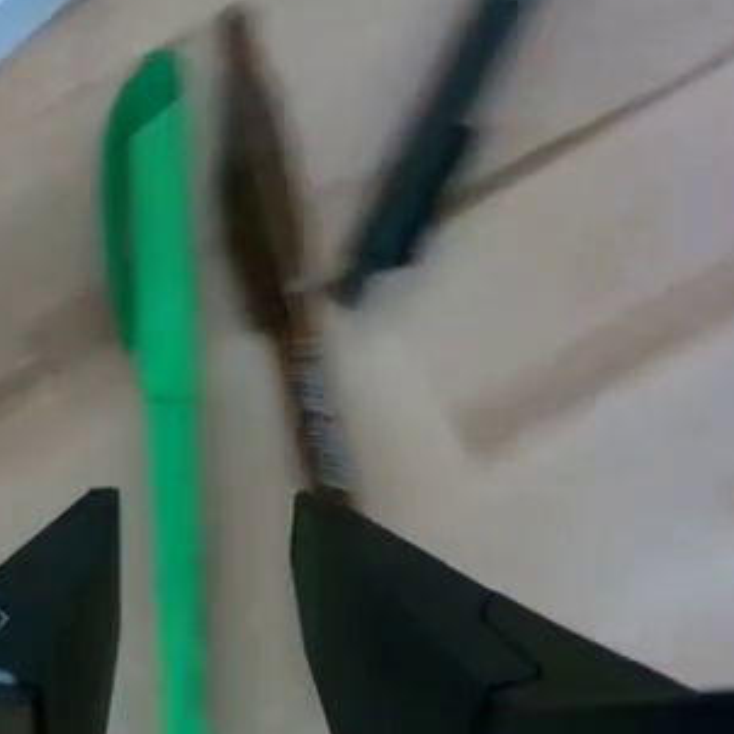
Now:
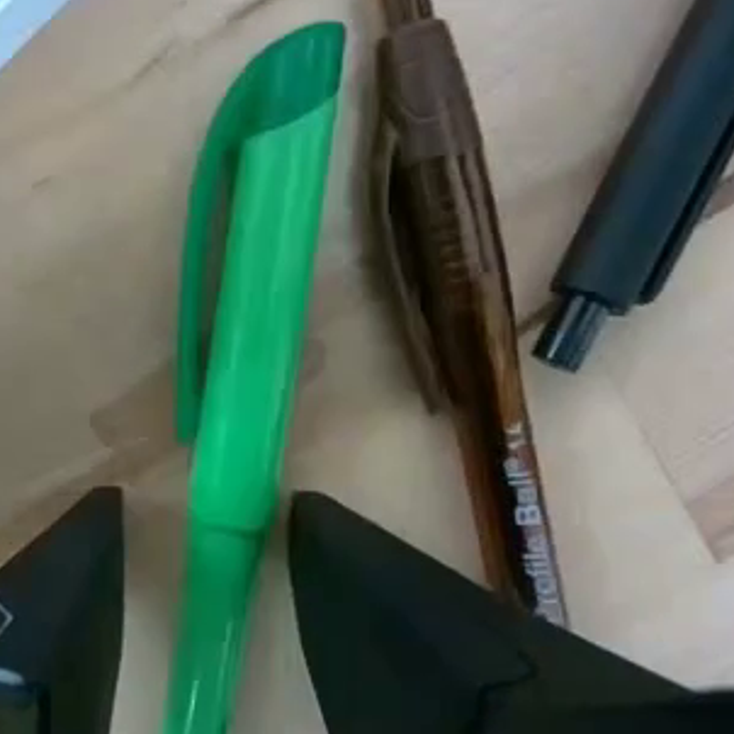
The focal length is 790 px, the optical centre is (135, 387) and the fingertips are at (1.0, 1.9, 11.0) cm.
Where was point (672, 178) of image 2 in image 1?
[417, 178]
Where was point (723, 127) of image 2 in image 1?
[449, 149]
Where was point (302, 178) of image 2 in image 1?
[168, 162]
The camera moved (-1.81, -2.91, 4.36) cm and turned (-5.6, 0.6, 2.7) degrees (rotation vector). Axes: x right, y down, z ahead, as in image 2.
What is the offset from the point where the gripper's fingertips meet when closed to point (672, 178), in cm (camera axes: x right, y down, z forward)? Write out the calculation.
Match in image 1: (417, 178)
Lens distortion: small
Corrected for the turn = (417, 178) rotated by (5.6, -0.6, -2.7) degrees = (404, 80)
Parallax in x = 404 − 672 = -268 px
Pixels from centre = 404 − 135 = 269 px
Depth = (focal length × move right − pixels from centre × move ahead) / parallax = (790 × (-1.81) − 269 × 4.36) / (-268) = (-1429.9 − 1172.84) / (-268) = -2602.74 / (-268) = 9.7 cm
Right of the camera = (x − centre x) × depth / focal length = (672 − 135) × 9.7 / 790 = 6.6 cm
Down from the camera = (y − centre y) × depth / focal length = (178 − 387) × 9.7 / 790 = -2.6 cm
From the fingertips = (right, down, depth) − fingertips = (6.6, -2.6, 9.7) − (1.0, 1.9, 11.0) = (5.6, -4.5, -1.3) cm
Would closing now pinch that exact spot? no
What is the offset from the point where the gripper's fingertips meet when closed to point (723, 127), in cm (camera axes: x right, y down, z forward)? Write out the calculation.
Match in image 1: (449, 149)
Lens distortion: small
Corrected for the turn = (449, 149) rotated by (5.6, -0.6, -2.7) degrees = (437, 48)
Parallax in x = 437 − 723 = -286 px
Pixels from centre = 437 − 135 = 302 px
Depth = (focal length × move right − pixels from centre × move ahead) / parallax = (790 × (-1.81) − 302 × 4.36) / (-286) = (-1429.9 − 1316.72) / (-286) = -2746.62 / (-286) = 9.6 cm
Right of the camera = (x − centre x) × depth / focal length = (723 − 135) × 9.6 / 790 = 7.1 cm
Down from the camera = (y − centre y) × depth / focal length = (127 − 387) × 9.6 / 790 = -3.2 cm
From the fingertips = (right, down, depth) − fingertips = (7.1, -3.2, 9.6) − (1.0, 1.9, 11.0) = (6.1, -5.1, -1.4) cm
Would closing now pinch that exact spot? no
